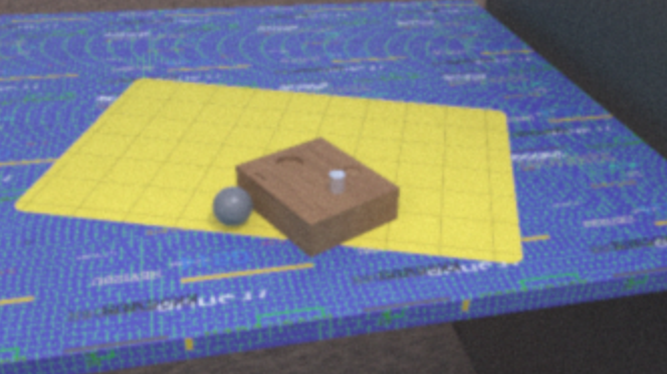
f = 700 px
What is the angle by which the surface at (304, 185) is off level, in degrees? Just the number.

0

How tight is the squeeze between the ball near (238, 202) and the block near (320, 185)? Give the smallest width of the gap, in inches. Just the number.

0.4

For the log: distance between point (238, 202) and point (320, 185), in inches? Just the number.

3.5

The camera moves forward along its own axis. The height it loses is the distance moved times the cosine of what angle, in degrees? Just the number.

58

